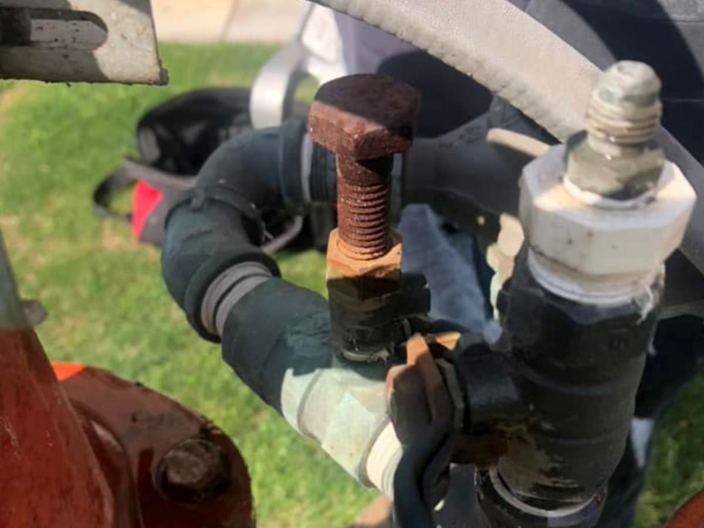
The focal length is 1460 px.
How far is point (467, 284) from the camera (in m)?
0.73
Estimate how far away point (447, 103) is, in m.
0.68
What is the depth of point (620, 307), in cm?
37.4
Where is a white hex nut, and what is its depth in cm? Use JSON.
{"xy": [602, 226], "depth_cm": 35.7}
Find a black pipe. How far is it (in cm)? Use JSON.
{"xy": [231, 212], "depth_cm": 54.5}
